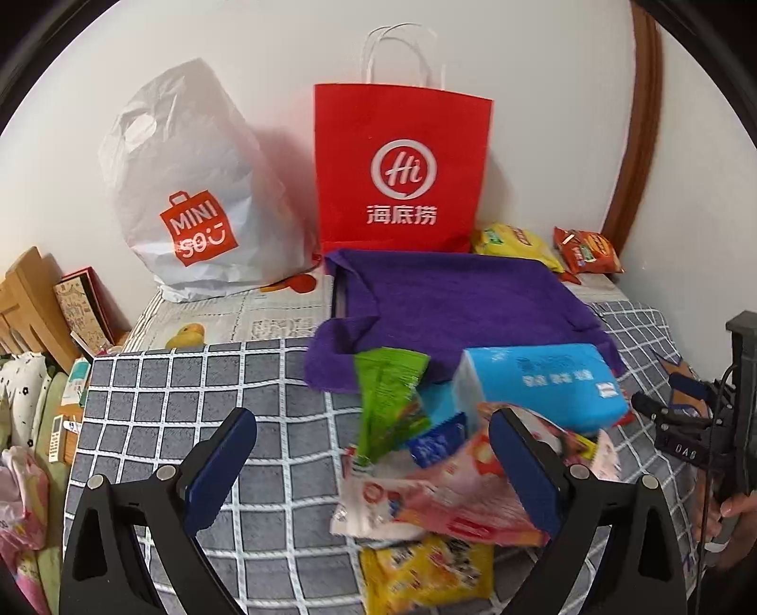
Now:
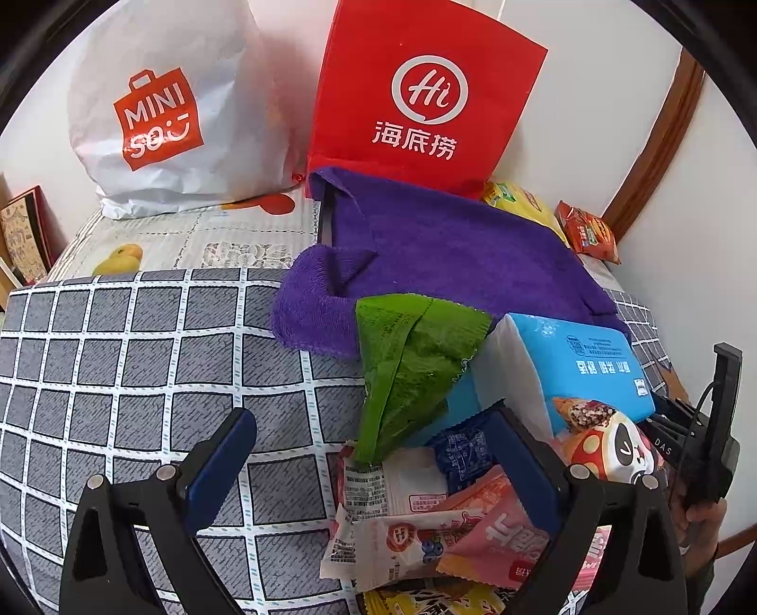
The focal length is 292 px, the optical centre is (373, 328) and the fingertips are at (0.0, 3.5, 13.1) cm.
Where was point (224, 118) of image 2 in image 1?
[249, 226]
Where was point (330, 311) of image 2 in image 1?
[340, 364]
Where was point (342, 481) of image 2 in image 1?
[349, 471]
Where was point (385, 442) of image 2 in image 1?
[375, 444]
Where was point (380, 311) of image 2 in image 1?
[366, 361]
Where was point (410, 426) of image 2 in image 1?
[392, 434]
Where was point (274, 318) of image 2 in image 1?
[305, 371]
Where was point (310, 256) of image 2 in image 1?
[324, 327]
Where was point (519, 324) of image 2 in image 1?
[474, 356]
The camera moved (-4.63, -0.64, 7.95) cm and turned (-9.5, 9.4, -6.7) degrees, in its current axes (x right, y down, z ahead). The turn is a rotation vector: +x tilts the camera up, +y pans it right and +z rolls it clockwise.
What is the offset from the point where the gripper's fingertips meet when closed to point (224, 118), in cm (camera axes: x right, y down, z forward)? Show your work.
Same point in image 1: (249, 226)
Lens distortion: too large to triangulate
Depth by eye ≈ 18.1 cm
Right of the camera ≈ -13.1 cm
Down from the camera ≈ -18.5 cm
From the fingertips = (right, down, depth) - fingertips = (-13.1, -18.5, 18.1) - (0.0, 3.5, 13.1) = (-13.1, -22.0, 5.0) cm
Would the fingertips close on that exact spot? no
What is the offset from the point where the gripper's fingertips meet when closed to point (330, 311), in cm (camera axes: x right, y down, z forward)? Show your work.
Same point in image 1: (340, 364)
Lens distortion: small
Without the rotation = (340, 364) rotated by (9.5, -9.4, 6.7) degrees = (289, 309)
Disparity in x = 289 - 330 = -41 px
Pixels from centre = 289 - 373 = -84 px
Depth = (focal length · move right - pixels from centre · move ahead) / disparity = (292 · (-4.63) - (-84) · 7.95) / (-41) = (-1351.96 - (-667.8)) / (-41) = -684.16 / (-41) = 16.7 cm
Right of the camera = (x - centre x) · depth / focal length = (330 - 373) · 16.7 / 292 = -2.5 cm
Down from the camera = (y - centre y) · depth / focal length = (311 - 328) · 16.7 / 292 = -1.0 cm
From the fingertips = (right, down, depth) - fingertips = (-2.5, -1.0, 16.7) - (0.0, 3.5, 13.1) = (-2.5, -4.5, 3.6) cm
Would the fingertips close on that exact spot? no
